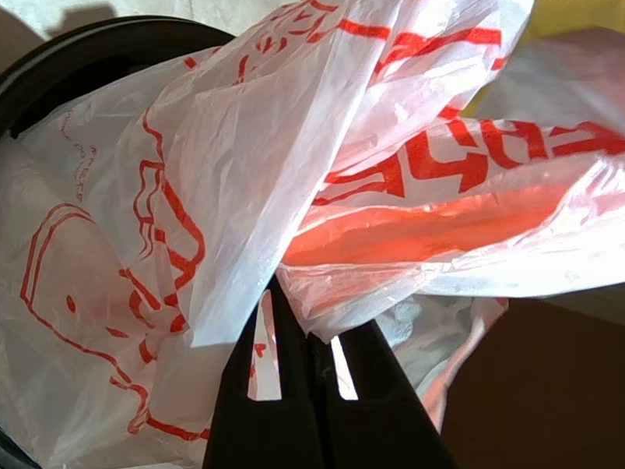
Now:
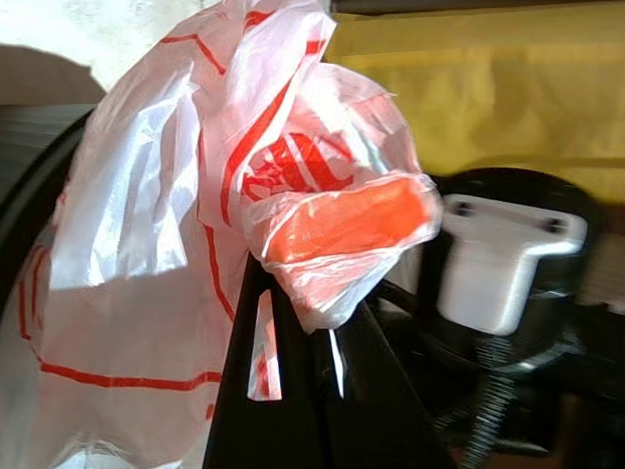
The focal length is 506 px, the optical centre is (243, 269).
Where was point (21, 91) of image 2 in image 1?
[10, 61]
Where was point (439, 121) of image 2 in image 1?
hidden
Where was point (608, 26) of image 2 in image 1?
out of view
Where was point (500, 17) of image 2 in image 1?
out of view
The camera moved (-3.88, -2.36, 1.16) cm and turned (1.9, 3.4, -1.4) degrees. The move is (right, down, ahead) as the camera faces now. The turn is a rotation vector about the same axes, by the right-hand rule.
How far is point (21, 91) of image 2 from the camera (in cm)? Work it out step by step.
Match in image 1: (10, 61)
Lens distortion: small
Corrected for the turn = (10, 61) rotated by (-1.9, -3.4, 1.4) degrees = (-19, 69)
Parallax in x = -19 − 21 = -40 px
Pixels from centre = -19 − 243 = -262 px
Depth = (focal length × move right − pixels from centre × move ahead) / parallax = (506 × (-3.88) − (-262) × 1.16) / (-40) = (-1963.28 − (-303.92)) / (-40) = -1659.36 / (-40) = 41.5 cm
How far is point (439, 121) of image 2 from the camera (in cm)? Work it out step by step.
Match in image 1: hidden, so can't triangulate
Depth by eye ≈ 55.7 cm
